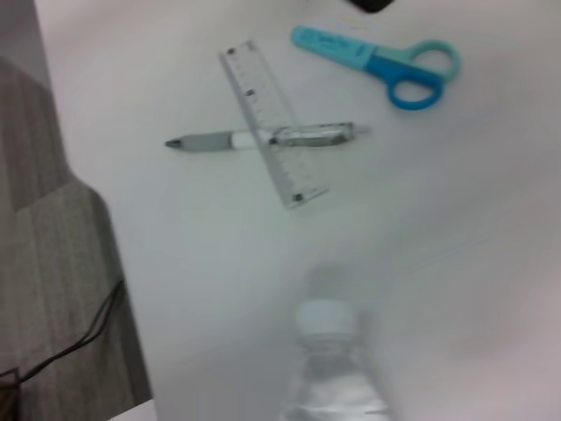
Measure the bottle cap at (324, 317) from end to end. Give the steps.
True span ≈ 3.4 cm
Endpoints: (296, 317), (356, 319)
Span in pixels = sqrt((356 - 296)^2 + (319 - 317)^2) = 60 px
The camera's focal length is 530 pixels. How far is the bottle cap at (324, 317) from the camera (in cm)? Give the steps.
Depth = focal length * true span / span in pixels = 530 * 3.4 / 60 = 30.0 cm
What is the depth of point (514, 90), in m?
0.317
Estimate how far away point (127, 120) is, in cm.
41.4
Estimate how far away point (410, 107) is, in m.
0.329
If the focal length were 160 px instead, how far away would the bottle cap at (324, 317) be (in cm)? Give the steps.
Depth = focal length * true span / span in pixels = 160 * 3.4 / 60 = 9.1 cm
